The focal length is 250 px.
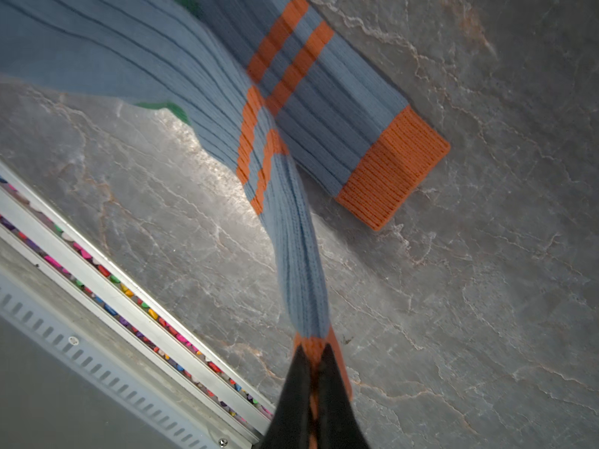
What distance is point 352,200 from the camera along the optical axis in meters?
0.176

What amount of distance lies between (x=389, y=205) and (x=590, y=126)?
13.0 cm

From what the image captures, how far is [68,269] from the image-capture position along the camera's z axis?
229mm

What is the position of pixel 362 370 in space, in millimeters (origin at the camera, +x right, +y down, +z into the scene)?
(59, 125, 233)

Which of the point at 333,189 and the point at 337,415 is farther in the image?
the point at 333,189

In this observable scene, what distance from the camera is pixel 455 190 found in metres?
0.170

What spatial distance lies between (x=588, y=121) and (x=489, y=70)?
0.071 meters

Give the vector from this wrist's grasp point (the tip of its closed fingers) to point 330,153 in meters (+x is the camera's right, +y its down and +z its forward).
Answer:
(0.017, -0.094, 0.074)

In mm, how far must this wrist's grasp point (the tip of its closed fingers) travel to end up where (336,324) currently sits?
128

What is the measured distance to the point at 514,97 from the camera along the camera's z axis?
0.485ft

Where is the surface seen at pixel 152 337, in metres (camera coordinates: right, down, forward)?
(-0.139, 0.100, 0.247)

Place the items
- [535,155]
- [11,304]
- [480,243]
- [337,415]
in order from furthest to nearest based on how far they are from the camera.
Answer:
[11,304]
[480,243]
[535,155]
[337,415]

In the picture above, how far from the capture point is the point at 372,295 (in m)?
0.204

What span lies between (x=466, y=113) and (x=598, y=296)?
176mm

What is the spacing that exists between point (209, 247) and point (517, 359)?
27.7 cm

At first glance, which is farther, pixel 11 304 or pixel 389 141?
pixel 11 304

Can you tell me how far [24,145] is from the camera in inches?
7.46

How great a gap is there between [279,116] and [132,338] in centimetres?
23.8

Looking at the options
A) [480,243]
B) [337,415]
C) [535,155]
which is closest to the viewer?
[337,415]

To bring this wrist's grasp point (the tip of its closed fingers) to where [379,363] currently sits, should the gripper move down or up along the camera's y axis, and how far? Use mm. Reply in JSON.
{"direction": "down", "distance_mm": 69}

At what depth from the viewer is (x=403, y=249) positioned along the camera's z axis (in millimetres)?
189

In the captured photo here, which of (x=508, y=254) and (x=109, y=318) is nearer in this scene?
(x=508, y=254)

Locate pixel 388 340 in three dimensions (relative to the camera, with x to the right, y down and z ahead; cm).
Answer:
(7.8, 9.4, 21.9)

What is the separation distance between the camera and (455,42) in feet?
0.466

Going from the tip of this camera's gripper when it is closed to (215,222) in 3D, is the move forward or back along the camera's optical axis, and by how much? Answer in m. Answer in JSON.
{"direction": "forward", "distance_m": 0.099}

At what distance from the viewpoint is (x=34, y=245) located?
0.226 metres

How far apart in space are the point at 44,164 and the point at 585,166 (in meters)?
0.379
